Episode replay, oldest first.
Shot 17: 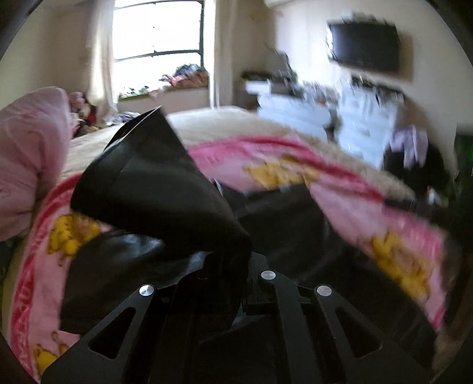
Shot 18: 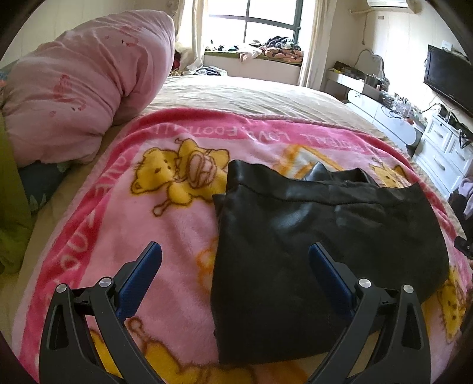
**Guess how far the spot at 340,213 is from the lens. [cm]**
21

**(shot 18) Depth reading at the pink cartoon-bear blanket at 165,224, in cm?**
24

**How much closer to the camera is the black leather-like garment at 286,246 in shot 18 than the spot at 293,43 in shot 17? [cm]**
149

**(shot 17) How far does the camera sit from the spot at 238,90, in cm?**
254

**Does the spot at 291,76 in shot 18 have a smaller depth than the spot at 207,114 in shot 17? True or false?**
false

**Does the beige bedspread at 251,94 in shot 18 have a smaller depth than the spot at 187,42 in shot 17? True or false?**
true

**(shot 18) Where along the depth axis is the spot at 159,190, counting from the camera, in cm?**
28

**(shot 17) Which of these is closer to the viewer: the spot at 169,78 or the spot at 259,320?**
spot at 259,320

